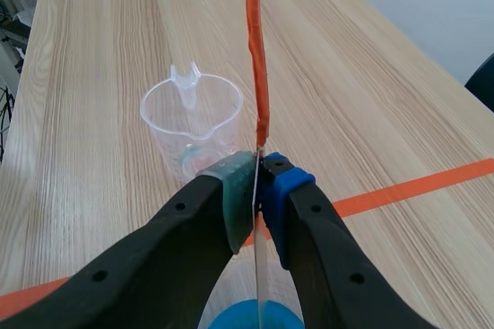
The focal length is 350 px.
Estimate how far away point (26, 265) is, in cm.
31.1
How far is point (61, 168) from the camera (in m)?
0.387
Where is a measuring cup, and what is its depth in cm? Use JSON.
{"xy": [190, 111], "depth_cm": 38.3}
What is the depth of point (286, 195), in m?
0.097
